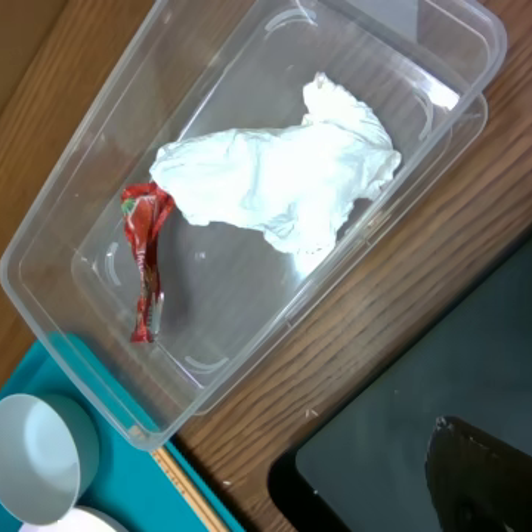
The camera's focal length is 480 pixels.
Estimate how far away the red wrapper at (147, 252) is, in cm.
39.5
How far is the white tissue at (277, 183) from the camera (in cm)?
35.2
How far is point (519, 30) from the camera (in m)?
0.302
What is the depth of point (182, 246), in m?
0.412
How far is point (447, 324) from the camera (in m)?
0.324
